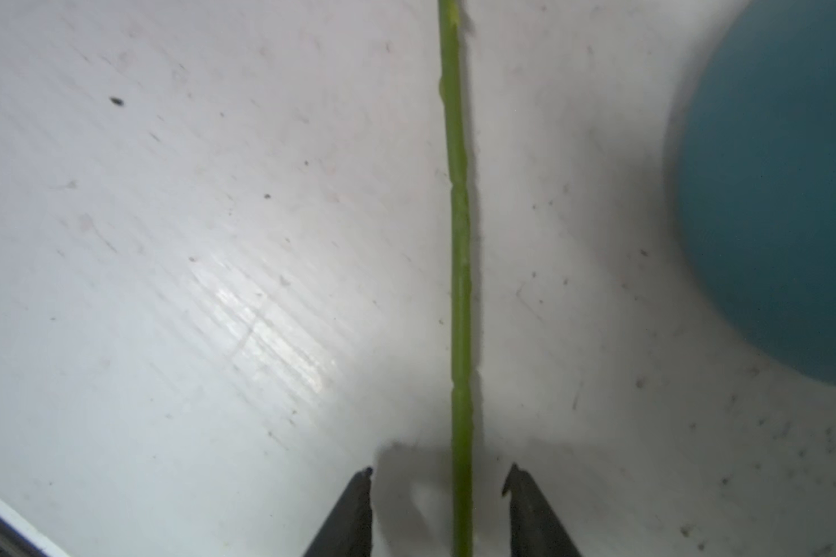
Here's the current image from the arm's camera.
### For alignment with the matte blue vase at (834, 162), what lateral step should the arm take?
right: 6 cm

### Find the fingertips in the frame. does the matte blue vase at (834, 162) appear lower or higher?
higher

